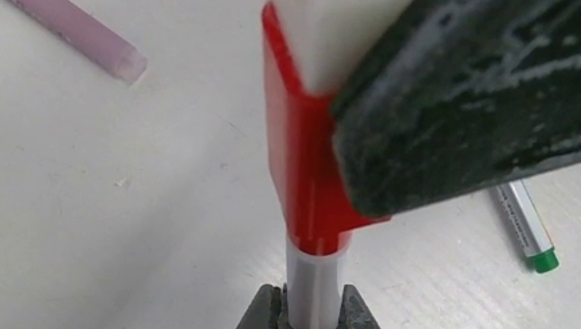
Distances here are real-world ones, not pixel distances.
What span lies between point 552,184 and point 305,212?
0.18 metres

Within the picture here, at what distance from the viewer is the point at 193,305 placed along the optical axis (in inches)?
7.75

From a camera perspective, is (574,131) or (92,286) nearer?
(574,131)

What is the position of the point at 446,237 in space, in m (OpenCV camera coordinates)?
(0.058, 0.027, 0.212)

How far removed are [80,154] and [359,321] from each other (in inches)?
5.07

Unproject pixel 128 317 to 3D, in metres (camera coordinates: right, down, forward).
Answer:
(-0.054, 0.051, 0.194)

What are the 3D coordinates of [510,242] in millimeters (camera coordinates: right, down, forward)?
(83, 29, 215)

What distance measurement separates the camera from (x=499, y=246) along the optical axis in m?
0.21

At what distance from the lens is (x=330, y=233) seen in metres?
0.08

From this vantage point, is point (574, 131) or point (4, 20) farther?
point (4, 20)

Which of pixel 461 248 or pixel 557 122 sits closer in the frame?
pixel 557 122

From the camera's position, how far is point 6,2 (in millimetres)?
209

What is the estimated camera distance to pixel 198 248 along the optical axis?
0.658ft

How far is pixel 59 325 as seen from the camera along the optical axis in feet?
0.62

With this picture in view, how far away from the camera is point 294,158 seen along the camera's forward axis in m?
0.06

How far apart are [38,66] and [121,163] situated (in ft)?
0.14

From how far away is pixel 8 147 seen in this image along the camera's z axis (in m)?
0.20

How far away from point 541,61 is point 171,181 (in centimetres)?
17.2

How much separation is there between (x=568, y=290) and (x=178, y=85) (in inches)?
6.42

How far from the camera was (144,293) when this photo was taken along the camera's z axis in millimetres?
196
